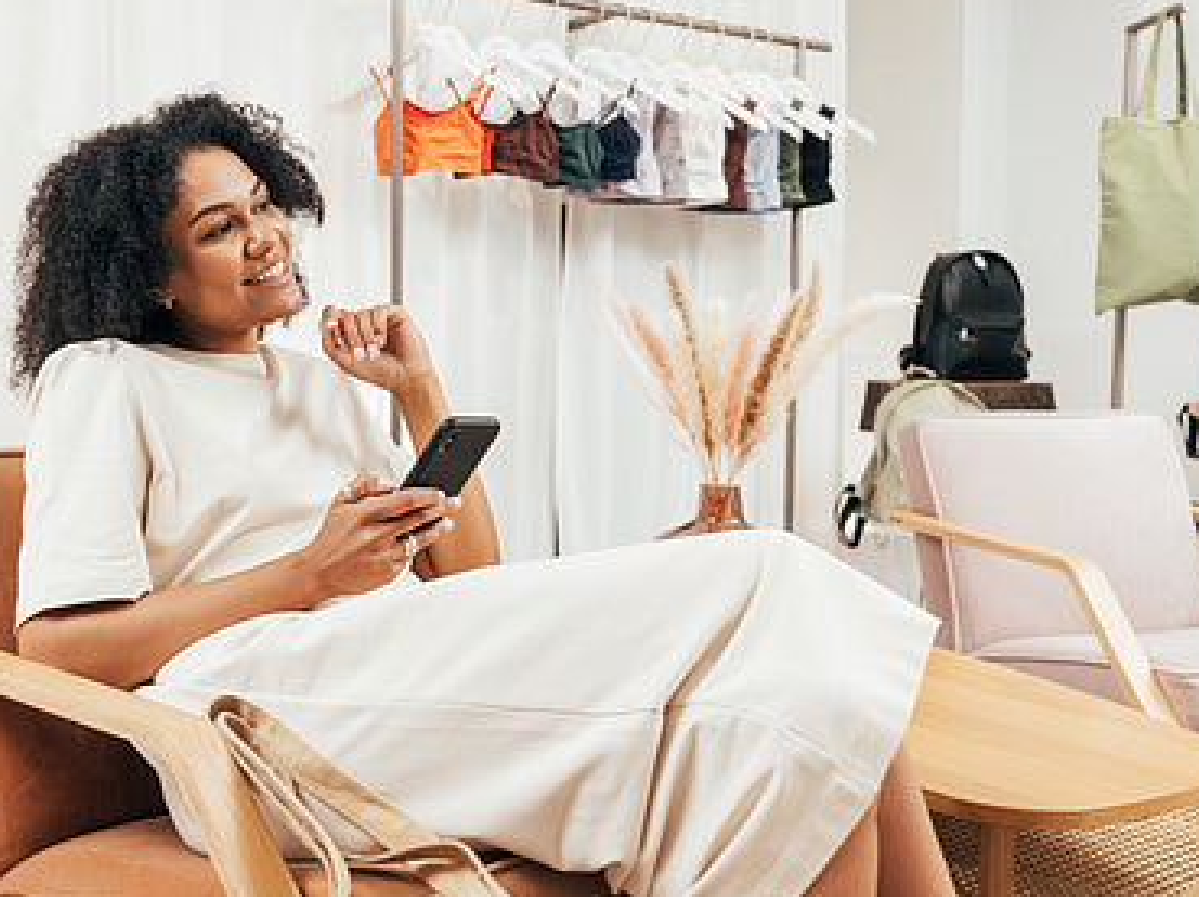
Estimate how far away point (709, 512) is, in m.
1.605
